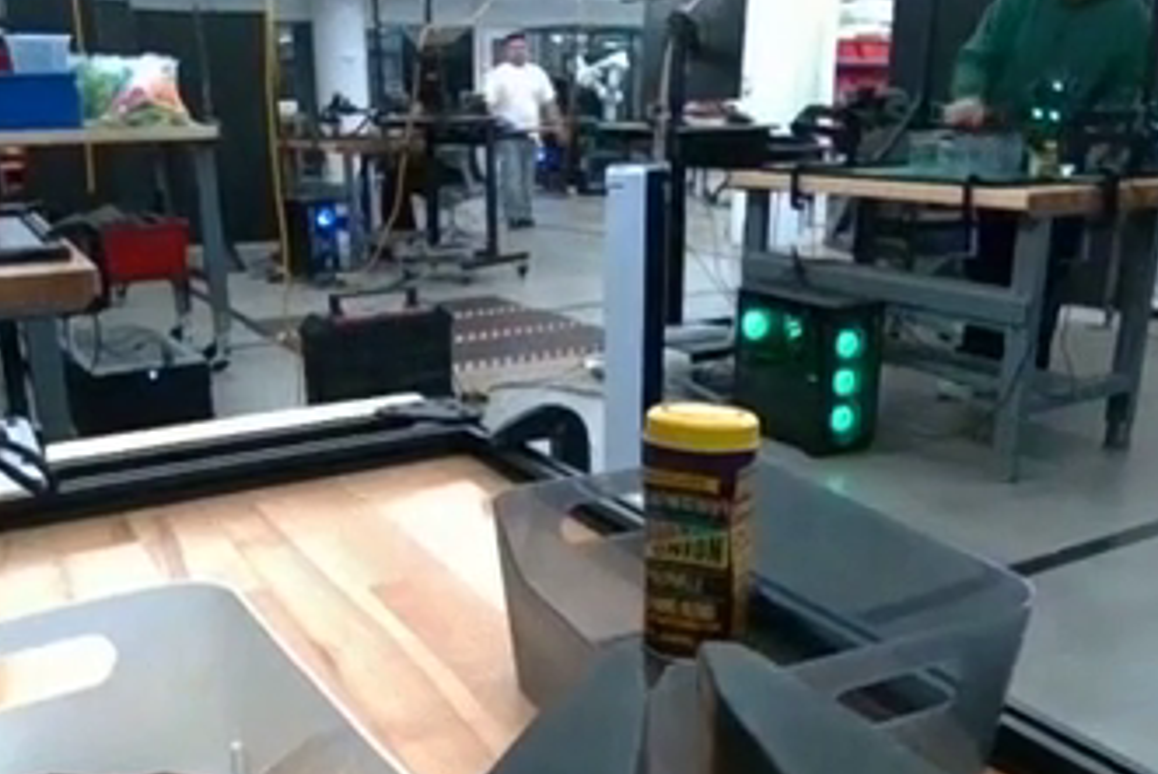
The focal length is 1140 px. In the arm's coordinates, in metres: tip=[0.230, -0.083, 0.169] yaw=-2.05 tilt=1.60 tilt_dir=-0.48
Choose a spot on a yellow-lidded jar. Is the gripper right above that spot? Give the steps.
Yellow-lidded jar: at (704, 439)
Going straight down, the gripper lands: below the image
Offset right in the image ≈ 0.055 m
Offset up in the image ≈ 0.381 m
Image right, in the arm's axes = (cos(yaw), sin(yaw)) = (cos(-2.05), sin(-2.05)) = (-0.461, -0.887)
Image up, in the arm's axes = (-sin(yaw), cos(yaw)) = (0.887, -0.461)
Move = offset right × image right + offset up × image up = 0.055 × (-0.461, -0.887) + 0.381 × (0.887, -0.461) = (0.313, -0.224) m
New position = tip + move = (0.230, -0.083) + (0.313, -0.224) = (0.543, -0.307) m
Length of the move = √(0.313² + (-0.224)²) = 0.385 m
Lined up (within 0.02 m)? 0.385 ≥ 0.02, so no
